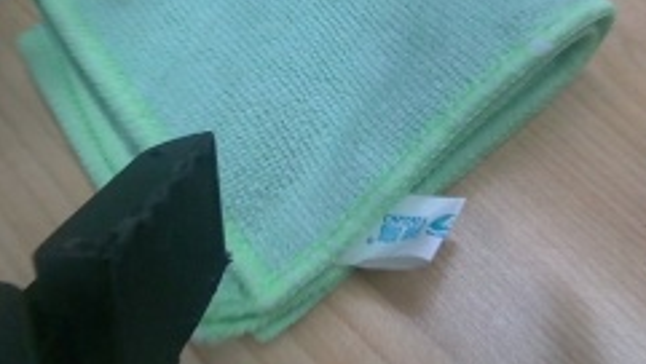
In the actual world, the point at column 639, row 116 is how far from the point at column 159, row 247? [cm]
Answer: 13.2
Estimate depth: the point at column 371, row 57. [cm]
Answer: 14.2
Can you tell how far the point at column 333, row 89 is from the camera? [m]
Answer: 0.143
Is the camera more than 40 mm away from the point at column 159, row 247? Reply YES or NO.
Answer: YES
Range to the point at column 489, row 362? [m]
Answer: 0.130
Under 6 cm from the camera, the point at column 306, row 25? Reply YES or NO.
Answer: NO
